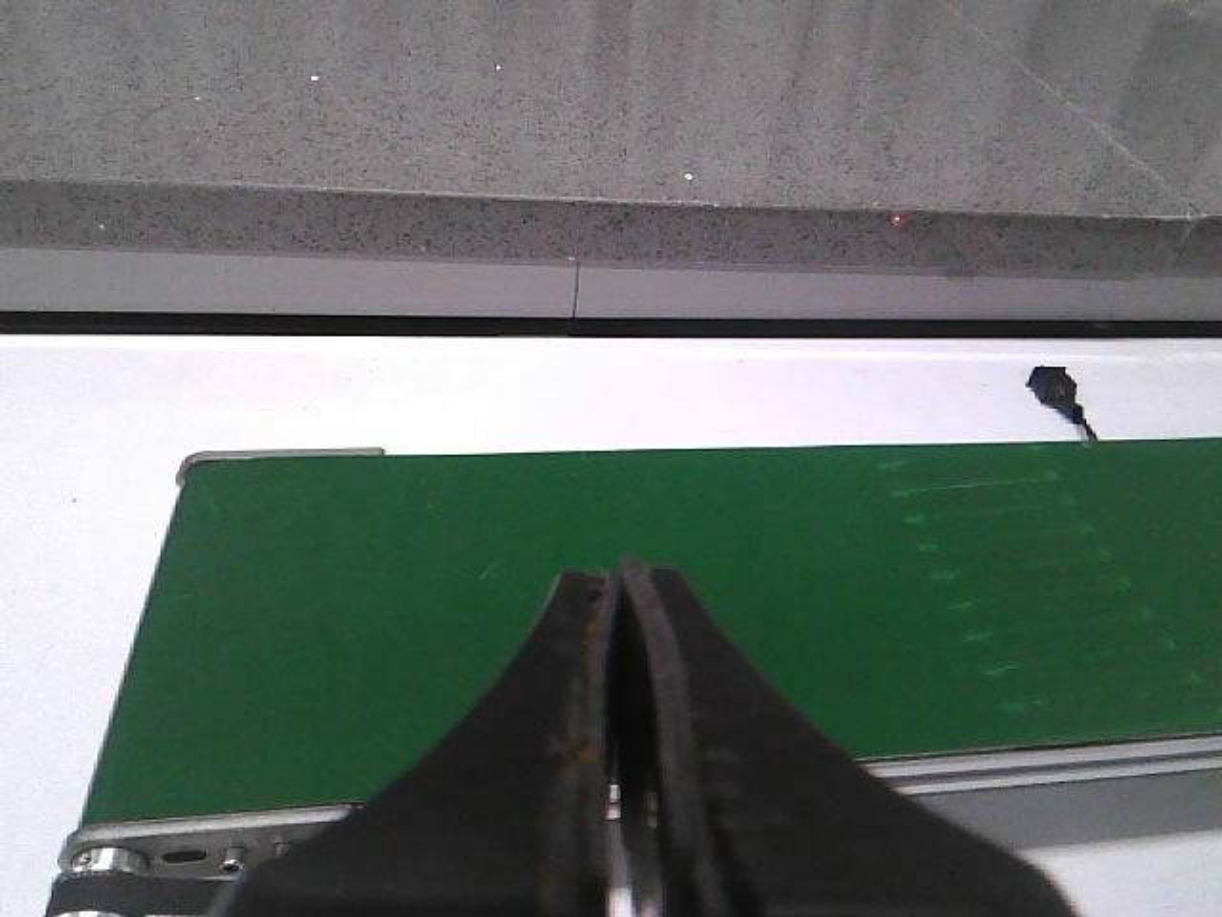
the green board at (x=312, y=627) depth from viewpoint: 32.2 cm
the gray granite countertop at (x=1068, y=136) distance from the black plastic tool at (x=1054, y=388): 20.5 cm
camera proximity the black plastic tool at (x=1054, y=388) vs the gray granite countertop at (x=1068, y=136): the black plastic tool
